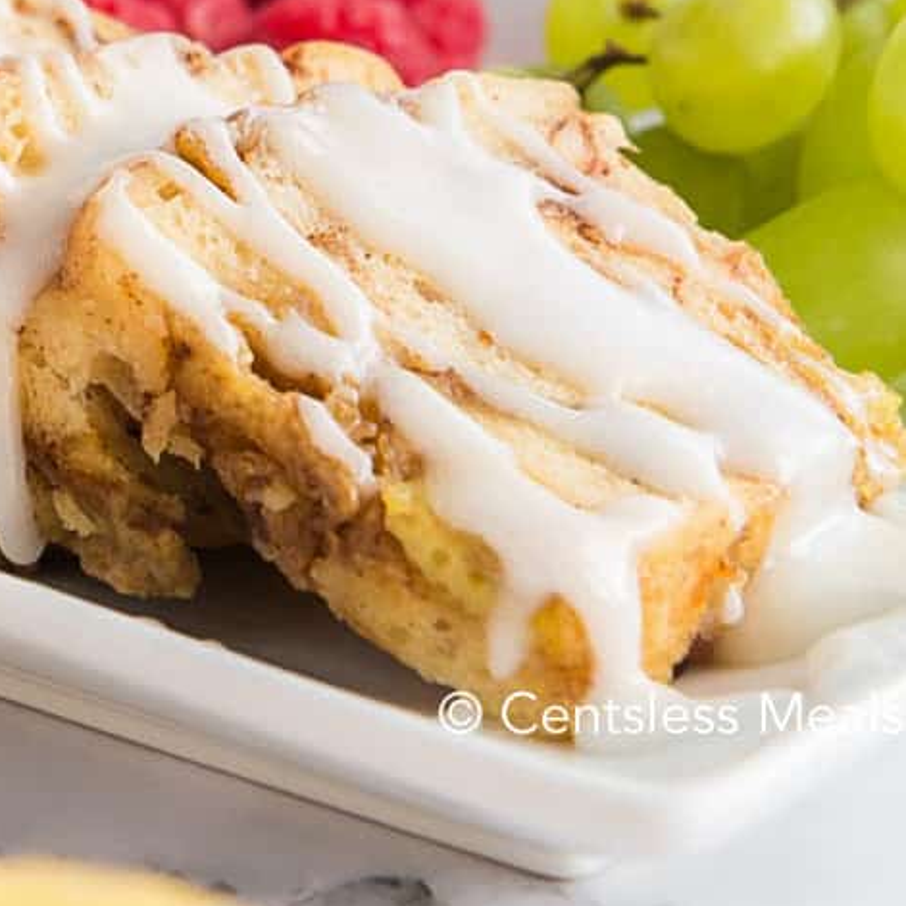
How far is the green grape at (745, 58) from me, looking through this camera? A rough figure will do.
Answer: 0.45 m
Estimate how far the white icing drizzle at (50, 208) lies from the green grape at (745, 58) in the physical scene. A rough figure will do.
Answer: 0.08 m
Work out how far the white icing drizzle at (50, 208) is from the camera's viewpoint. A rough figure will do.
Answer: 0.40 m
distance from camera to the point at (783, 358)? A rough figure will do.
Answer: 0.40 m
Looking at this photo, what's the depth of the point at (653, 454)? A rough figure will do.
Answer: 0.38 m
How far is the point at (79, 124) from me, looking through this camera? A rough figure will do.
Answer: 0.41 m
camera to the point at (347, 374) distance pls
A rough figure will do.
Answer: 0.38 m
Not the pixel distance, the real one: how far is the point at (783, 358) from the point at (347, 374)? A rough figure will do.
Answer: 0.04 m
